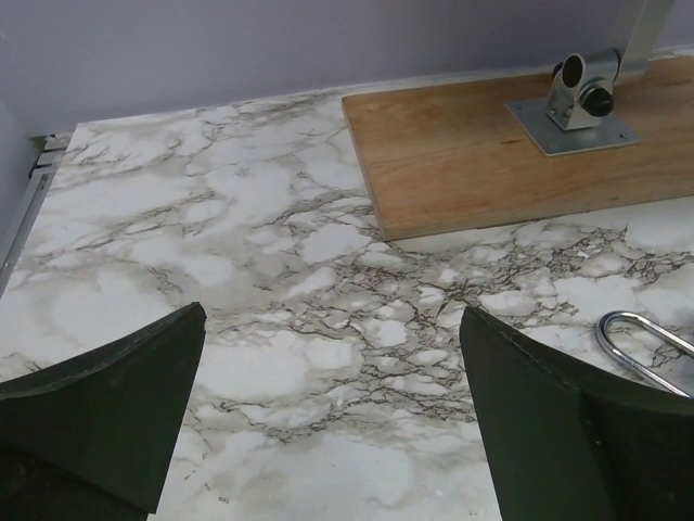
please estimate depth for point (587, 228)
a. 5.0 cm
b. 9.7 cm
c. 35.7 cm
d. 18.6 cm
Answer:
c
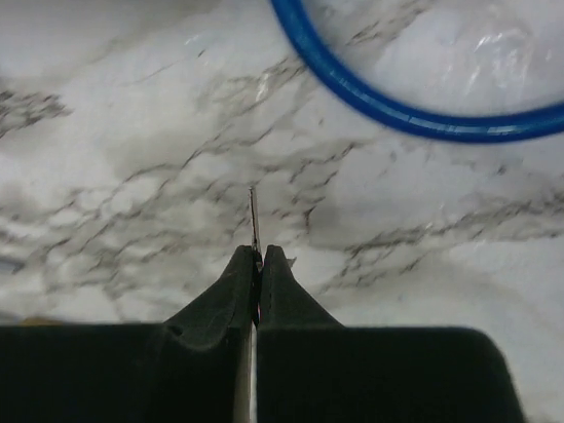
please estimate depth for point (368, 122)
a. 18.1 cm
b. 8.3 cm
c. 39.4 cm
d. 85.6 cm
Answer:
a
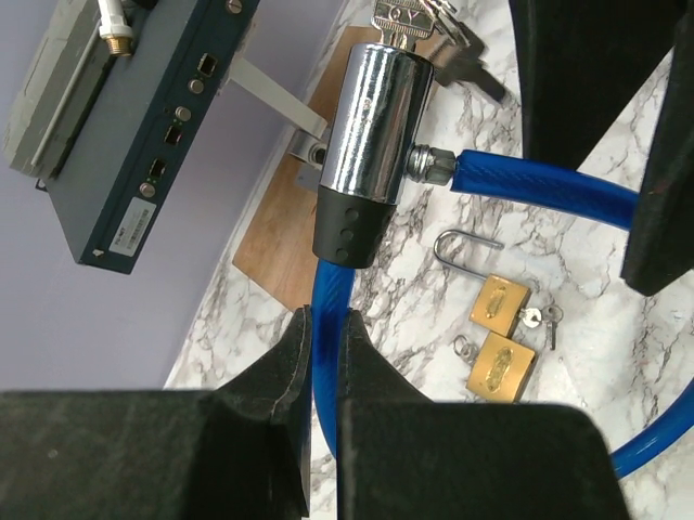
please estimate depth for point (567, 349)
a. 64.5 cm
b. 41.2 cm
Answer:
b
